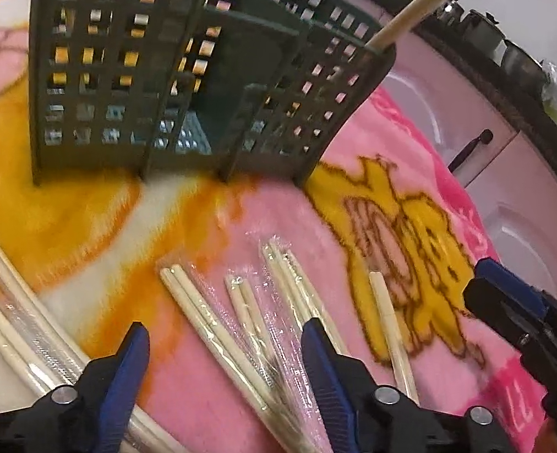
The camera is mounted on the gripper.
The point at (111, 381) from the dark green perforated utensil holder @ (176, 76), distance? Straight line: 12.1 centimetres.
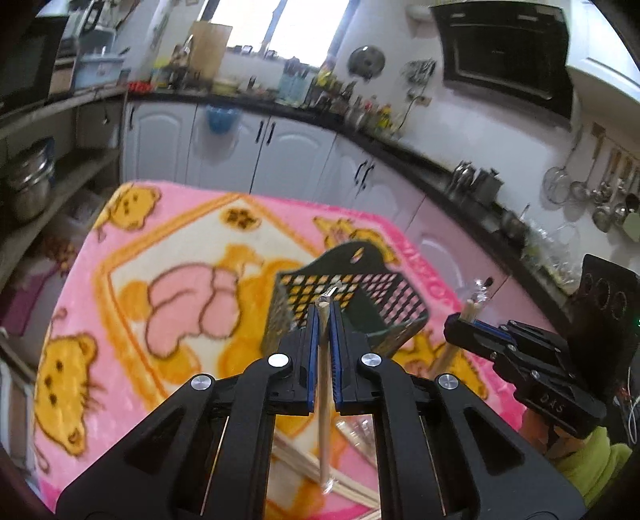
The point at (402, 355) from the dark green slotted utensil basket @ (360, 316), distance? Straight line: 13.2 centimetres.
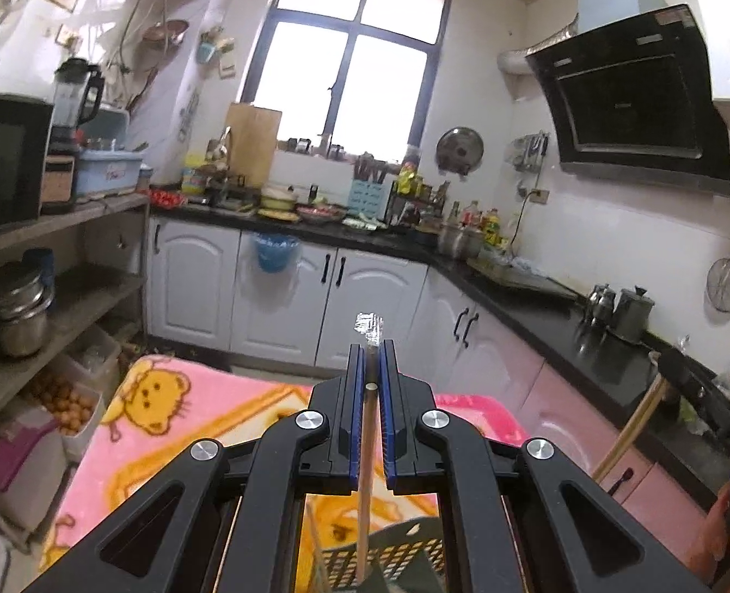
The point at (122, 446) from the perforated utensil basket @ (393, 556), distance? Straight line: 39.6 centimetres.
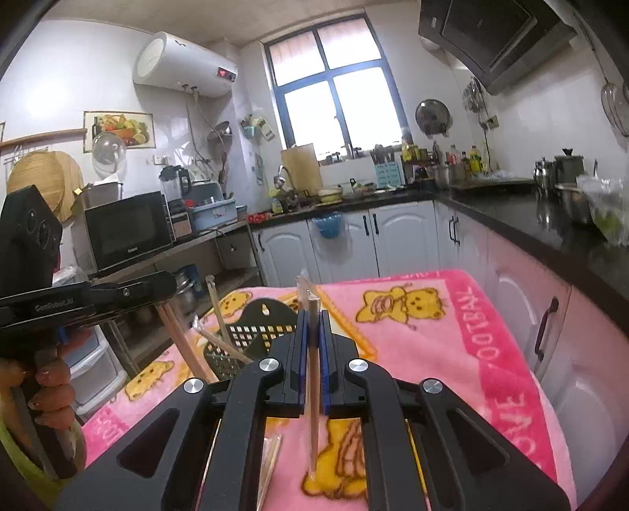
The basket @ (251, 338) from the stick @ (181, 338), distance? Straight line: 23.1 centimetres.
